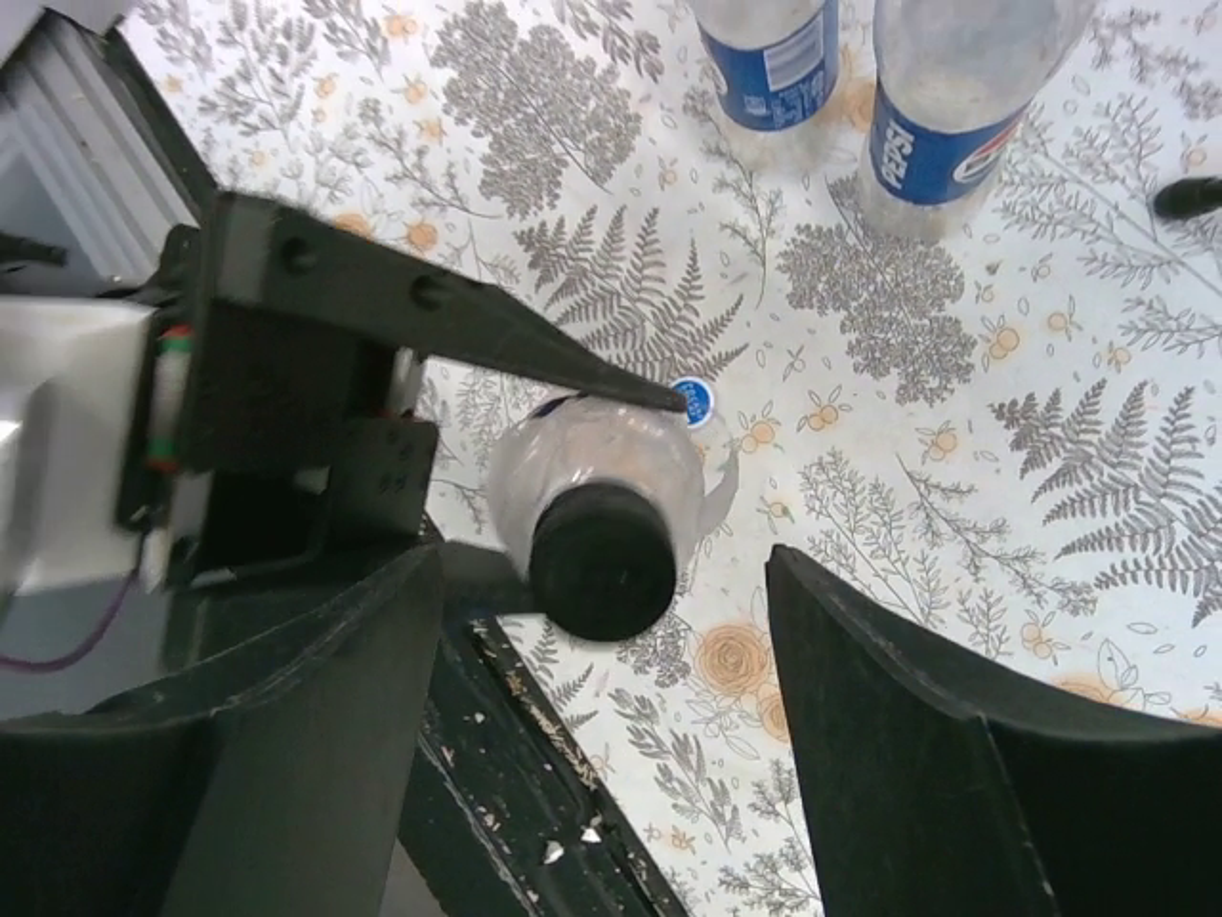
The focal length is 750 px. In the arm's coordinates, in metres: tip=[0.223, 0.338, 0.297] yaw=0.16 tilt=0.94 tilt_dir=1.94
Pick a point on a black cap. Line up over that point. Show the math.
Black cap: at (604, 572)
Going straight down, the gripper lands at: (604, 563)
Offset right in the image ≈ 0.002 m
Offset up in the image ≈ -0.001 m
Image right, in the arm's axes = (cos(yaw), sin(yaw)) = (cos(0.16), sin(0.16)) = (0.987, 0.159)
Image up, in the arm's axes = (-sin(yaw), cos(yaw)) = (-0.159, 0.987)
Move = offset right × image right + offset up × image up = 0.002 × (0.987, 0.159) + (-0.001) × (-0.159, 0.987) = (0.002, -0.001) m
New position = tip + move = (0.223, 0.338) + (0.002, -0.001) = (0.225, 0.337) m
Length of the move = √(0.002² + (-0.001)²) = 0.002 m
Lined up already (within 0.02 m)? 0.002 < 0.02, so yes
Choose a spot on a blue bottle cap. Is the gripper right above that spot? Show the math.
Blue bottle cap: at (707, 402)
Going straight down, the gripper lands at: (604, 563)
Offset right in the image ≈ -0.022 m (measured in the arm's xy plane; from this camera angle, the point appears right of the landing spot)
Offset up in the image ≈ 0.064 m
Image right, in the arm's axes = (cos(yaw), sin(yaw)) = (cos(0.16), sin(0.16)) = (0.987, 0.159)
Image up, in the arm's axes = (-sin(yaw), cos(yaw)) = (-0.159, 0.987)
Move = offset right × image right + offset up × image up = -0.022 × (0.987, 0.159) + 0.064 × (-0.159, 0.987) = (-0.032, 0.060) m
New position = tip + move = (0.223, 0.338) + (-0.032, 0.060) = (0.191, 0.398) m
Length of the move = √((-0.032)² + 0.060²) = 0.068 m
Lined up (within 0.02 m)? 0.068 ≥ 0.02, so no
